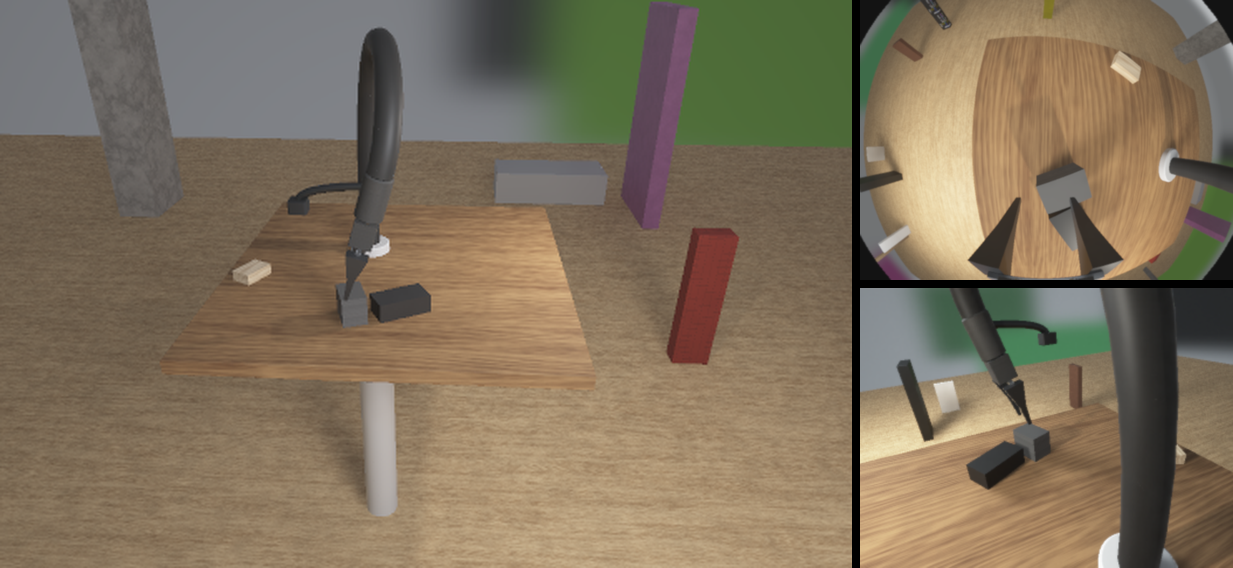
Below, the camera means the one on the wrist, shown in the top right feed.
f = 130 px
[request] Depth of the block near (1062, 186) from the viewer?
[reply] 16.6 cm from the camera.
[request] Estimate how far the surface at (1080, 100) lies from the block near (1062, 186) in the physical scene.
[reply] Just about 15.4 cm.
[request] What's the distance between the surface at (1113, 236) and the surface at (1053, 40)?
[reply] Best guess: 48.0 cm.
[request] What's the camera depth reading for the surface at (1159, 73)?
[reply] Roughly 24.4 cm from the viewpoint.
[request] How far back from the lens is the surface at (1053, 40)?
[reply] 22.3 cm, roughly.
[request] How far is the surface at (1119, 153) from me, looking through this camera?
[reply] 23.0 cm.
